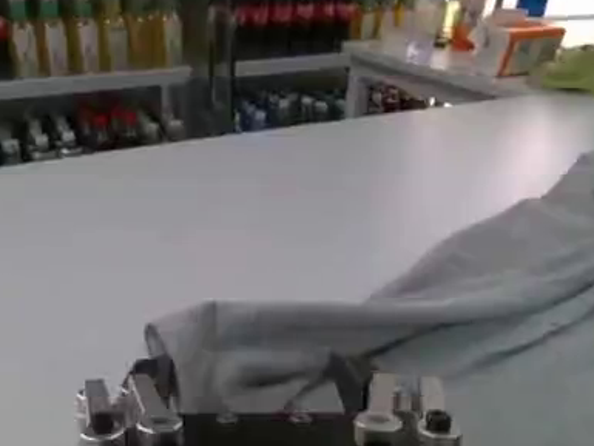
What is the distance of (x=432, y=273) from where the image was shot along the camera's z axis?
1.230ft

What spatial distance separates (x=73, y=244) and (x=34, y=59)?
952mm

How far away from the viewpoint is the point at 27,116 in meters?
1.332

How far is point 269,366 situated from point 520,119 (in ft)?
2.204

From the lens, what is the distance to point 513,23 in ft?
3.642

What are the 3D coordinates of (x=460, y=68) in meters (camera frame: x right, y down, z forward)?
(0.339, -0.324, 1.144)

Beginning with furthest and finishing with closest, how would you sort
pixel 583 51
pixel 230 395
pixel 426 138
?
pixel 583 51, pixel 426 138, pixel 230 395

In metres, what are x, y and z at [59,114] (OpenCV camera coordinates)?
(-0.668, -0.306, 1.364)

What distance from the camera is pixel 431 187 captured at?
0.545 meters

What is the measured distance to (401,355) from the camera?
0.992 feet

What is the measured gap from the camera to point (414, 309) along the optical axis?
0.311 meters

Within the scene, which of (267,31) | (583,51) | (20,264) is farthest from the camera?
(267,31)

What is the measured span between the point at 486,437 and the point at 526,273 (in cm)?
15.3

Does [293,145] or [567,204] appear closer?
[567,204]

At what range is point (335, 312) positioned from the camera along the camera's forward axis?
29.4 centimetres

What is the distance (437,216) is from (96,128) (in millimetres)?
1043

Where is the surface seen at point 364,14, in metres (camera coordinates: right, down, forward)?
(0.195, -0.621, 1.584)

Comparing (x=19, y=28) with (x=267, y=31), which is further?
(x=267, y=31)

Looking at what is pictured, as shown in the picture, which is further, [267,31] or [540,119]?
[267,31]

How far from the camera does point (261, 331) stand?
27.9 centimetres

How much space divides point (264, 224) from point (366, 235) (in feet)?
0.283

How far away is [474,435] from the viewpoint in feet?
0.853

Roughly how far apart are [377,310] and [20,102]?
4.472ft
